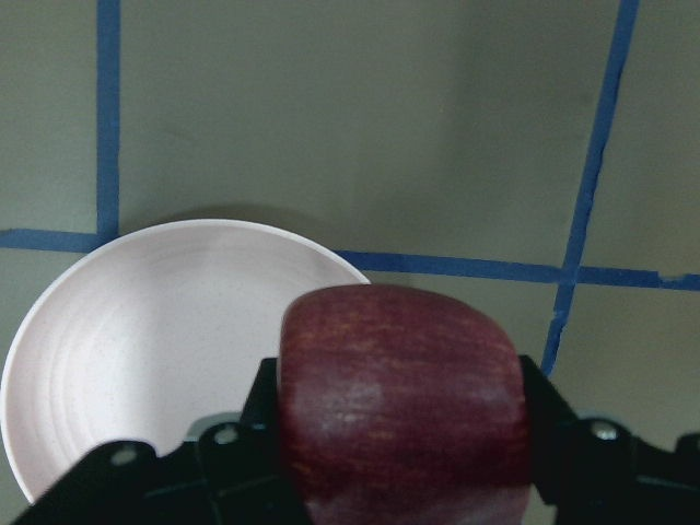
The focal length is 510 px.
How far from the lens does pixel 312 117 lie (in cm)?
24.5

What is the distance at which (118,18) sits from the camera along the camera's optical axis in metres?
0.225

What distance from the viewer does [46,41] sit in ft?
0.732

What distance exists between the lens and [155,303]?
25.2cm

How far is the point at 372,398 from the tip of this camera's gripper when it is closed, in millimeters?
43

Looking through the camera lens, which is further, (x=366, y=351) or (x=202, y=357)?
(x=202, y=357)

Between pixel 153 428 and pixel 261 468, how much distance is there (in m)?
0.199

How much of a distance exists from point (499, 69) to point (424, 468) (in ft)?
0.662

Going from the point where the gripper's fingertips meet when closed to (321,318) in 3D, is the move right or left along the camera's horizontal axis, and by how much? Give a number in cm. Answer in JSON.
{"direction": "left", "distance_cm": 2.1}

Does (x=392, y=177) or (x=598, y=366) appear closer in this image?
(x=392, y=177)

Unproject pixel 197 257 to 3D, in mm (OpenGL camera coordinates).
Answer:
(-77, 1, -244)

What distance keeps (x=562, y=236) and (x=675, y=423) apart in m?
0.149

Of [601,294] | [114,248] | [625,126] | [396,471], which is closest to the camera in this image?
[396,471]

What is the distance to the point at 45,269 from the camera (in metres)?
0.247

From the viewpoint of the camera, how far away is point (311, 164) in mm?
250

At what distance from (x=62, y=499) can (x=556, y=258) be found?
25.1cm

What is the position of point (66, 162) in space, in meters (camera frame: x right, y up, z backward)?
(-0.135, 0.045, -0.236)

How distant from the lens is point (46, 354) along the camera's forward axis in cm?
24.2

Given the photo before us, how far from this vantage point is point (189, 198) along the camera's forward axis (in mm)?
247

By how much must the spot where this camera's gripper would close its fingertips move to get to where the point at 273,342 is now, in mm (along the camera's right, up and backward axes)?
(-55, -4, -105)

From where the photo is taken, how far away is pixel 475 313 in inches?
5.67

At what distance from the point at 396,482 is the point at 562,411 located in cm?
4.2

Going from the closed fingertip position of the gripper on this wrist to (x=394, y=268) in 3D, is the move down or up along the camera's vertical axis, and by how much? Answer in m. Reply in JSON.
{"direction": "up", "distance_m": 0.034}

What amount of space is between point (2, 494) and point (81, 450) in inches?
2.29

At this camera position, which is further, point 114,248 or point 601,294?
point 601,294

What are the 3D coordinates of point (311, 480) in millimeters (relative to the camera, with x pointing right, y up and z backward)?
(-11, -49, -114)

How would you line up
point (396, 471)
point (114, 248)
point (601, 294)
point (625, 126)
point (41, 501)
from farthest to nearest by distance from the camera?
point (601, 294) > point (625, 126) > point (114, 248) > point (396, 471) > point (41, 501)
